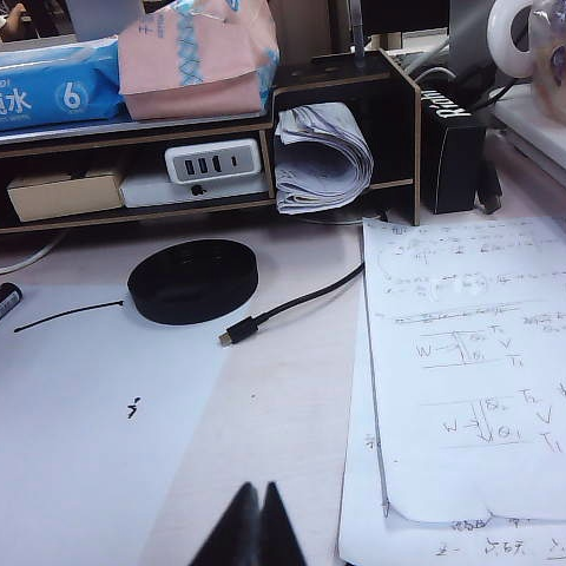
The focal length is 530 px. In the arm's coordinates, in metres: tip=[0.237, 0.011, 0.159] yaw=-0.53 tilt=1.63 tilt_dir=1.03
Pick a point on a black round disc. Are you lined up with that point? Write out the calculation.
Black round disc: pixel (191, 280)
Spot straight below the gripper: below the image
Error right in the image ≈ -0.109 m
Error up in the image ≈ 0.312 m
Image right, in the arm's axes = (cos(yaw), sin(yaw)) = (cos(-0.53), sin(-0.53)) = (0.863, -0.506)
Image up, in the arm's axes = (-sin(yaw), cos(yaw)) = (0.506, 0.863)
Move = error right × image right + error up × image up = -0.109 × (0.863, -0.506) + 0.312 × (0.506, 0.863) = (0.064, 0.324) m
Goal = tip + move = (0.237, 0.011) + (0.064, 0.324) = (0.301, 0.335) m
Distance to move = √(0.064² + 0.324²) = 0.330 m
Lined up (within 0.02 m)? 0.330 ≥ 0.02, so no
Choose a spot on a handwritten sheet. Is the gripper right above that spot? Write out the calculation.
Handwritten sheet: pixel (507, 367)
Spot straight below the gripper: below the image
Error right in the image ≈ 0.106 m
Error up in the image ≈ 0.189 m
Image right, in the arm's axes = (cos(yaw), sin(yaw)) = (cos(-0.53), sin(-0.53)) = (0.863, -0.506)
Image up, in the arm's axes = (-sin(yaw), cos(yaw)) = (0.506, 0.863)
Move = error right × image right + error up × image up = 0.106 × (0.863, -0.506) + 0.189 × (0.506, 0.863) = (0.187, 0.109) m
Goal = tip + move = (0.237, 0.011) + (0.187, 0.109) = (0.424, 0.120) m
Distance to move = √(0.187² + 0.109²) = 0.216 m
Lined up (within 0.02 m)? 0.216 ≥ 0.02, so no
